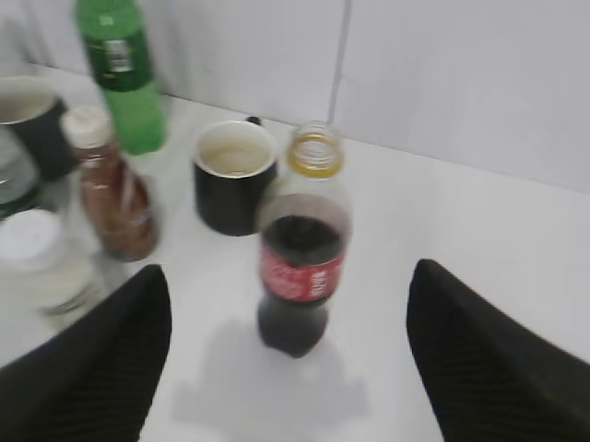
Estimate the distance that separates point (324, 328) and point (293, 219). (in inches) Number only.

6.1

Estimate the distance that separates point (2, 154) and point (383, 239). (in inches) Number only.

13.6

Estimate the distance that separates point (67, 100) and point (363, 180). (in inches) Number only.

15.2

